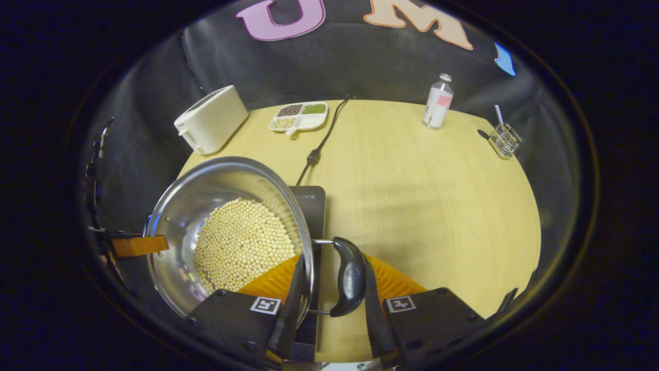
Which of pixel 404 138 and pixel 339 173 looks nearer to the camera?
pixel 339 173

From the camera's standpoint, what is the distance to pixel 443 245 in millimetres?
222

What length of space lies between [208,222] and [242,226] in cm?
7.6

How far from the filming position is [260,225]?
0.208 meters

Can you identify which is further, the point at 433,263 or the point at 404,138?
the point at 404,138

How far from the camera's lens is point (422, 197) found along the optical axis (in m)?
0.280

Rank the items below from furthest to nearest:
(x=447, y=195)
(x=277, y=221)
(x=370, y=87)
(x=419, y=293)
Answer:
(x=370, y=87), (x=447, y=195), (x=277, y=221), (x=419, y=293)

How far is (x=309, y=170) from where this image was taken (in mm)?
339

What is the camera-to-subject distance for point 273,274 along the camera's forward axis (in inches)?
4.10

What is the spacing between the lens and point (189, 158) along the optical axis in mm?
397

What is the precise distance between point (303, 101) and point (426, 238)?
616 millimetres

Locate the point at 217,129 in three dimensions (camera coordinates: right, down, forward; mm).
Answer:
(-309, -189, 351)

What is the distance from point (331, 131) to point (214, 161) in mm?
302

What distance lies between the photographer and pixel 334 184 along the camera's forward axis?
0.316 meters

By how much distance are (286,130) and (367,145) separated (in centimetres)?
21.3

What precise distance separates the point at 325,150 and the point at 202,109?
0.342m

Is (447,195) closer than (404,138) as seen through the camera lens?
Yes

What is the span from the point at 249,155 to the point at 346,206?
286mm

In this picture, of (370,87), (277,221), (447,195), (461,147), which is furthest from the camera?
(370,87)

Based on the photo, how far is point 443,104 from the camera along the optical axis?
0.302 metres

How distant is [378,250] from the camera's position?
0.238 m

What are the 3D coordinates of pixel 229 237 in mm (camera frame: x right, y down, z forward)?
(-148, 80, 204)

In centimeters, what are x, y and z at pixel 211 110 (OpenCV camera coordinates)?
(-30.9, -23.4, 30.1)
